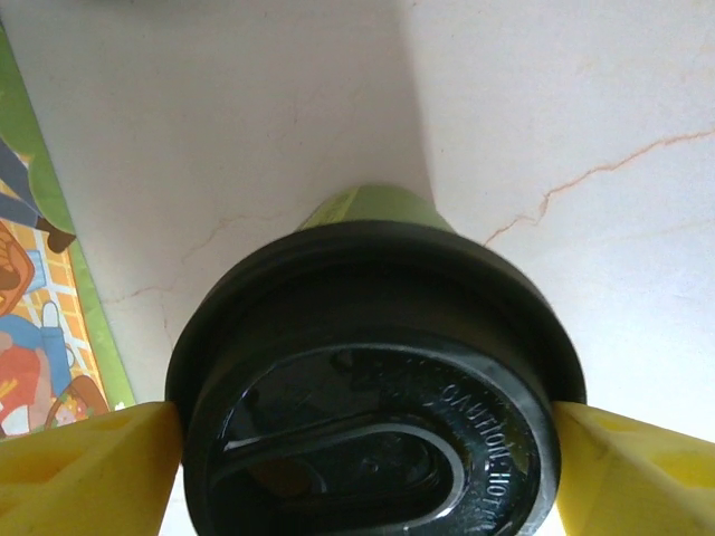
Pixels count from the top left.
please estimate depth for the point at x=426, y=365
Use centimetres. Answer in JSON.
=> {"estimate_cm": 7.7}
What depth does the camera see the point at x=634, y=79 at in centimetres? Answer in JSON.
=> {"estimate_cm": 16.4}
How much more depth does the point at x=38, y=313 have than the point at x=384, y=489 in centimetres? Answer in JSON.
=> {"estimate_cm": 8.9}
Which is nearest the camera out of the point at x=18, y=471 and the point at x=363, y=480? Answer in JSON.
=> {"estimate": "point at x=18, y=471"}
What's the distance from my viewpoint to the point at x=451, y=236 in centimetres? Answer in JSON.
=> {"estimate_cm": 8.4}
